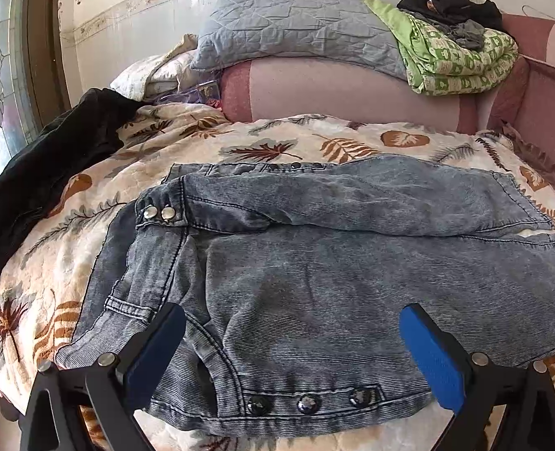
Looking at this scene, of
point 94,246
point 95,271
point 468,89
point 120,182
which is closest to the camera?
point 95,271

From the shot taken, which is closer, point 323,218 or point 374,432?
point 374,432

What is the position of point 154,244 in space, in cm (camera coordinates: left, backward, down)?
(11.8, -22.2, 1.7)

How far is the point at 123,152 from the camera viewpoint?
438 mm

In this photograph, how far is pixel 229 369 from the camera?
137mm

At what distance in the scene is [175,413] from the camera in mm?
114

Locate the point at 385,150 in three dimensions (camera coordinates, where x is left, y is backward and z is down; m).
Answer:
(-0.196, -0.420, -0.139)

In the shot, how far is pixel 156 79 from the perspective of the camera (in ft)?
1.940

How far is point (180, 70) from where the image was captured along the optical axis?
58.4 centimetres

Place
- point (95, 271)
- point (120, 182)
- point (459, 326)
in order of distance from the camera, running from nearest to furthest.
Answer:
point (459, 326)
point (95, 271)
point (120, 182)

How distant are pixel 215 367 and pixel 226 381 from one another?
0.011 metres

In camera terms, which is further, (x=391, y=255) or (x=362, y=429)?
(x=391, y=255)

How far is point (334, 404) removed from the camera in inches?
4.84

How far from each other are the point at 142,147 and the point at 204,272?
397 millimetres

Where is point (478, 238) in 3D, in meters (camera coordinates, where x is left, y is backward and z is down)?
(-0.239, -0.233, 0.014)

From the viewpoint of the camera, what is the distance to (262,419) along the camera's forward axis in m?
0.119

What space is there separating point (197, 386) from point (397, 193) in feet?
0.899

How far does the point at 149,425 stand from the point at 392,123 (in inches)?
29.73

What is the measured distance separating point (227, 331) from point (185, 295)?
46 mm

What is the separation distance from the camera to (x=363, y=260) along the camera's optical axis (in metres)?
0.224

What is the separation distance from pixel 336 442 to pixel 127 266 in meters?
0.232

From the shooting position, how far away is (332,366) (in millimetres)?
144
